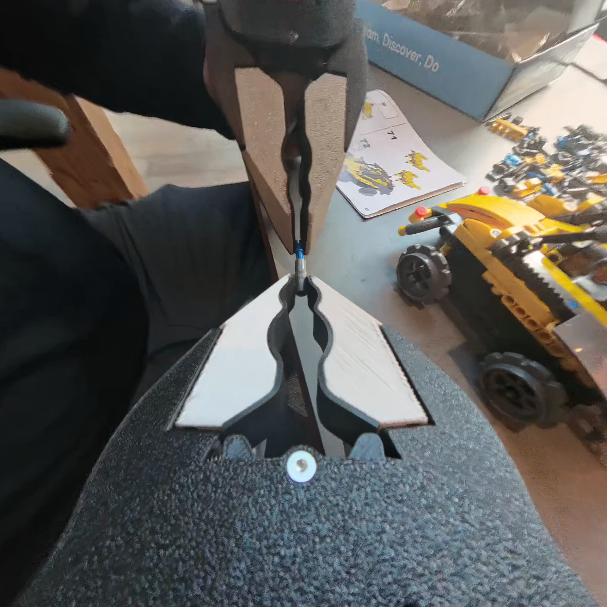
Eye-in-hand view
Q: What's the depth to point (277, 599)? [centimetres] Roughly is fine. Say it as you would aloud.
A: four centimetres
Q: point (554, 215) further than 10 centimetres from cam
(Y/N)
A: Y
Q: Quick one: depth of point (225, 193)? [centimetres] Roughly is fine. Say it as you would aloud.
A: thirty-nine centimetres
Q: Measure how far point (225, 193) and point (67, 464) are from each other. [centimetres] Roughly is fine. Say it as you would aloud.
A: thirty-five centimetres
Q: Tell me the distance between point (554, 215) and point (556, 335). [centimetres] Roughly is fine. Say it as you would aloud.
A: eleven centimetres
